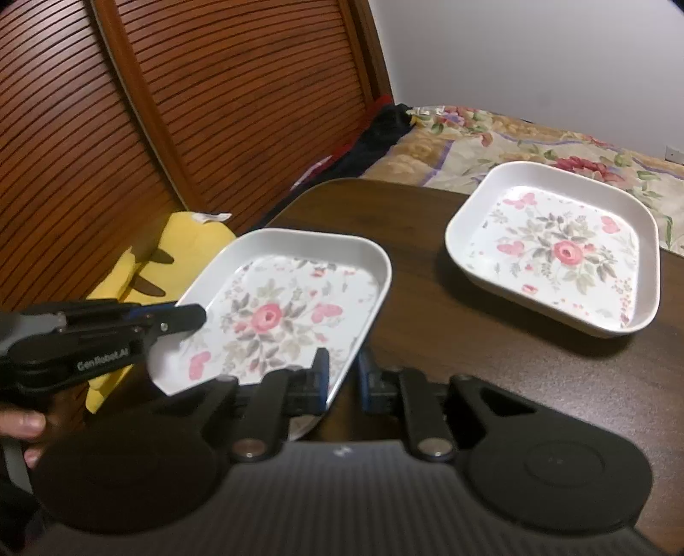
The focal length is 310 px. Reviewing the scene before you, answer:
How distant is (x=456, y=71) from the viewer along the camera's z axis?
55.14 inches

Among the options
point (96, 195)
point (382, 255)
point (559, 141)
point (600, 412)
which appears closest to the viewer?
point (600, 412)

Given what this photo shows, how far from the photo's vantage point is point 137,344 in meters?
0.134

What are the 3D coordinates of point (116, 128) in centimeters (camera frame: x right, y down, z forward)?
(-42.2, -28.3, 41.8)

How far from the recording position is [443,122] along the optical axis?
0.900 meters

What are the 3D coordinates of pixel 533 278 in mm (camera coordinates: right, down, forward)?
(110, -2, 161)

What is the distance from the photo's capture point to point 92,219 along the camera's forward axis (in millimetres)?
438

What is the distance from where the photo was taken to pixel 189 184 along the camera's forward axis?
55.7 centimetres

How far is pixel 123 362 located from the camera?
126 mm

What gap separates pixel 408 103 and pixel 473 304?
1.959 meters

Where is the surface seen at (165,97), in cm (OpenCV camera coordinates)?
(-33.9, -34.8, 45.2)

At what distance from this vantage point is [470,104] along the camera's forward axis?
4.925 feet

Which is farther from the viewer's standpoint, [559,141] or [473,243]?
[559,141]

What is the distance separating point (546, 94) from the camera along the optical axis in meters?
1.172

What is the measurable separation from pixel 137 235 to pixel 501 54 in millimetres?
1759

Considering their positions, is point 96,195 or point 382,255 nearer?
point 382,255

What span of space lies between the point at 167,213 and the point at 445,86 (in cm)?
166.1

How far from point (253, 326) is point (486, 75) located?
5.921ft

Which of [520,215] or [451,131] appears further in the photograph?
[451,131]

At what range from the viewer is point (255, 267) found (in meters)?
0.208

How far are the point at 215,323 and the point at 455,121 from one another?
1016mm

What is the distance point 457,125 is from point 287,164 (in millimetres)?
569

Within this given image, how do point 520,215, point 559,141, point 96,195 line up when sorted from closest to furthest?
point 520,215 < point 96,195 < point 559,141
